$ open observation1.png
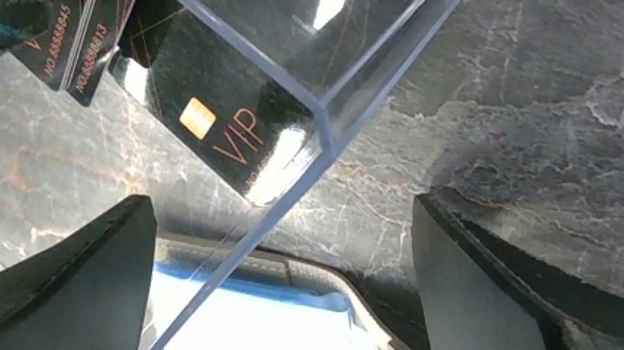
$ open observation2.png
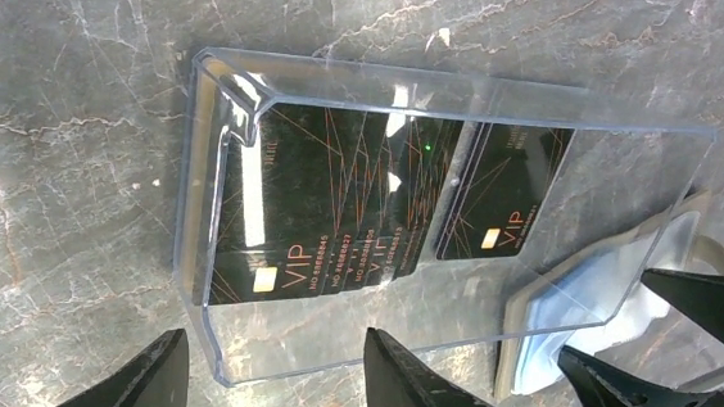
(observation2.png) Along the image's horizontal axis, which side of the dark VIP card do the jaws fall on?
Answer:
left
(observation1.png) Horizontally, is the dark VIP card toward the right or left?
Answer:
left
